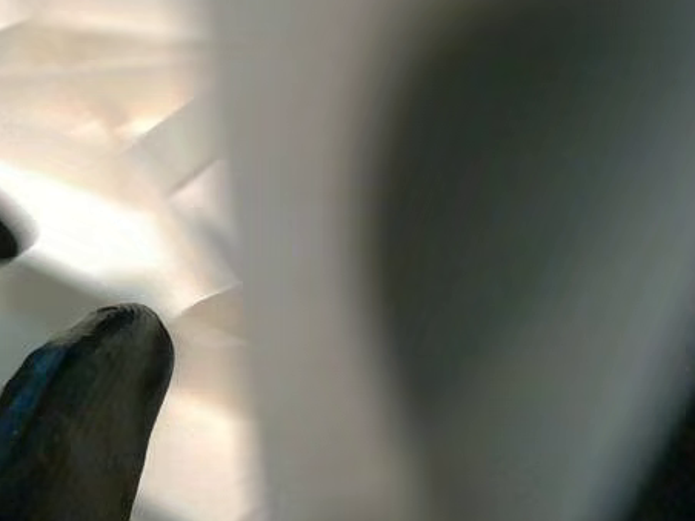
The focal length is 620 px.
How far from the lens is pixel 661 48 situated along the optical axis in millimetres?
82

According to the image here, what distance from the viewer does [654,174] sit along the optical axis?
0.09 meters

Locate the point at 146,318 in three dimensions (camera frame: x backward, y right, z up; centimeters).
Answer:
(-9.2, -3.0, -0.9)

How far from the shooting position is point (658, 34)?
0.268 feet

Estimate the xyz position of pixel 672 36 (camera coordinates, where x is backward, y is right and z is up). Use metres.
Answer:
(-0.082, 0.041, 0.029)

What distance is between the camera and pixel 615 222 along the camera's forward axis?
0.09 metres

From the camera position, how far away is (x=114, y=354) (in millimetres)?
77

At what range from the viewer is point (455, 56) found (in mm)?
91

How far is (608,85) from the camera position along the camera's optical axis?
0.272 ft

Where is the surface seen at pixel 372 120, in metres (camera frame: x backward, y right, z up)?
(-0.108, 0.004, 0.024)

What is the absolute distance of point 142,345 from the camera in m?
0.09

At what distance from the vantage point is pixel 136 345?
8.2 cm

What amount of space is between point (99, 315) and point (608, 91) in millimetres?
76
